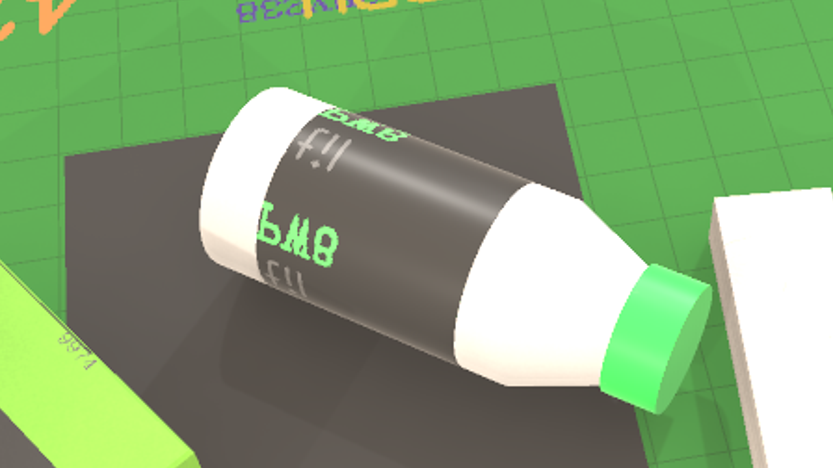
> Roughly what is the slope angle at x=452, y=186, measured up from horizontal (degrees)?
9°
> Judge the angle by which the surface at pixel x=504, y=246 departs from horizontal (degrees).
15°
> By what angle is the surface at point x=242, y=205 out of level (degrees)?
49°
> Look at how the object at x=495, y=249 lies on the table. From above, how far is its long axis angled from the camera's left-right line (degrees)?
29°
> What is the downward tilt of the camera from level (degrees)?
53°
